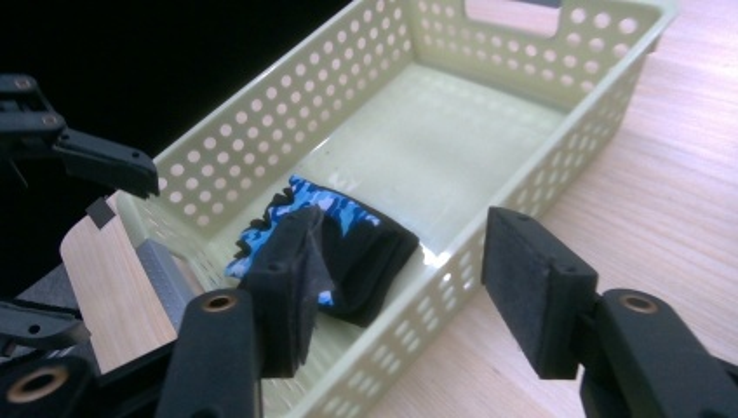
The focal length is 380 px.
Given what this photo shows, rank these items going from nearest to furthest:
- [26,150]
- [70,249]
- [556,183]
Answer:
[26,150] < [556,183] < [70,249]

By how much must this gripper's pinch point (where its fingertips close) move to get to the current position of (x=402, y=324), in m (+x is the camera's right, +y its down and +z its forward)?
(0.007, 0.045, 0.057)

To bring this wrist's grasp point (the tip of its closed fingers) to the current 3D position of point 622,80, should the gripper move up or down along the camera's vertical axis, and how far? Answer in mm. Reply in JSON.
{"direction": "up", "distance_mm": 77}

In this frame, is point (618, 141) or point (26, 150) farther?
point (618, 141)

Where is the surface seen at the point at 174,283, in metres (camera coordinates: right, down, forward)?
(-0.099, 0.038, 0.194)

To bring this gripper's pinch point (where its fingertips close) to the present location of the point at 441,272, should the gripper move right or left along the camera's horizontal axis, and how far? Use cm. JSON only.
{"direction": "right", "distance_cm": 2.3}

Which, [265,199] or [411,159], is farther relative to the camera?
[265,199]

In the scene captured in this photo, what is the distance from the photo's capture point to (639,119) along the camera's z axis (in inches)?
10.22

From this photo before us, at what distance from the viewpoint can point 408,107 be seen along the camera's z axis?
0.34 metres

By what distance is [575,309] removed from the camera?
0.07 m

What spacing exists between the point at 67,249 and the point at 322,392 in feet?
1.21

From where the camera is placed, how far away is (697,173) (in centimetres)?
22.6

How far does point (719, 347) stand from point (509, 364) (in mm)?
95

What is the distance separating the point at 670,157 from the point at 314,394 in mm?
254

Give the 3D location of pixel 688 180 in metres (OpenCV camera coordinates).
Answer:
(0.192, -0.017, 0.225)

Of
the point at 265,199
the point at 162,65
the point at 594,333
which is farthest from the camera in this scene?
the point at 162,65

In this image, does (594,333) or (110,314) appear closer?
(594,333)

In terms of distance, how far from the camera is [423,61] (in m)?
0.37

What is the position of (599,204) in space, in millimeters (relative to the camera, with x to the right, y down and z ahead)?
(144, -3, 234)

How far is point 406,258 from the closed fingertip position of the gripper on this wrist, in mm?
129

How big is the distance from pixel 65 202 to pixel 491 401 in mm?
1374

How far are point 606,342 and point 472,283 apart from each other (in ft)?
0.49

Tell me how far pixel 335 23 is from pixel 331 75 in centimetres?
4.1

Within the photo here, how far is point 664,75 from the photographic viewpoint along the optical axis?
0.27 m

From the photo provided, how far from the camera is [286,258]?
7.4cm

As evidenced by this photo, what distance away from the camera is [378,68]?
1.151 ft

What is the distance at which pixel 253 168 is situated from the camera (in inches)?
12.27
